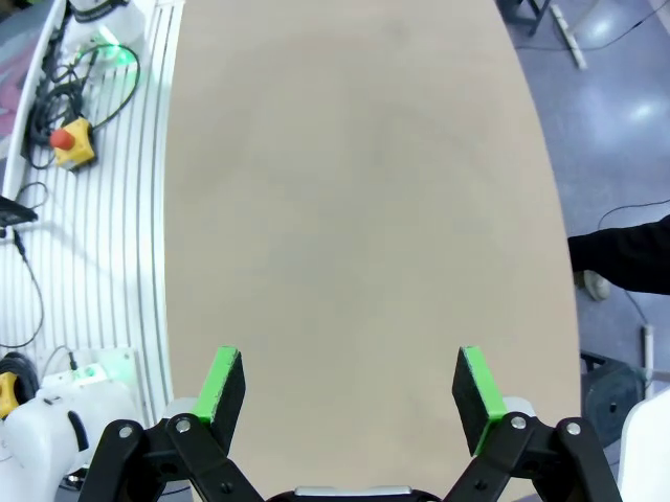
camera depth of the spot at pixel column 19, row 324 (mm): 571
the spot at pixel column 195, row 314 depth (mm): 471
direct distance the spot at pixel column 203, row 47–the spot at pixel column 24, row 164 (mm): 488
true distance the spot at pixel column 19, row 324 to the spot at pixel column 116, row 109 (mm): 494
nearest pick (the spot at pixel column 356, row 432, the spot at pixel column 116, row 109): spot at pixel column 356, row 432
